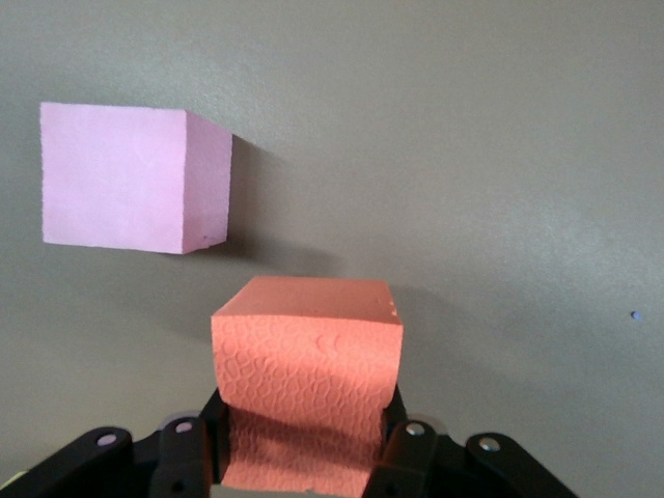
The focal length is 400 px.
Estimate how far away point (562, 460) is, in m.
0.236
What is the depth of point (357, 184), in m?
0.220
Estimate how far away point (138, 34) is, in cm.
21.5
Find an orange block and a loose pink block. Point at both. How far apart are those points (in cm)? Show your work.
Orange block: pixel (309, 390), depth ≈ 12.5 cm
Loose pink block: pixel (135, 176), depth ≈ 16.6 cm
Gap in the image plane ≈ 10.6 cm
Depth gap = 16.6 - 12.5 = 4.1 cm
Straight-line distance = √(gap in the image plane² + depth gap²) = √(10.6² + 4.1²) = 11.4 cm
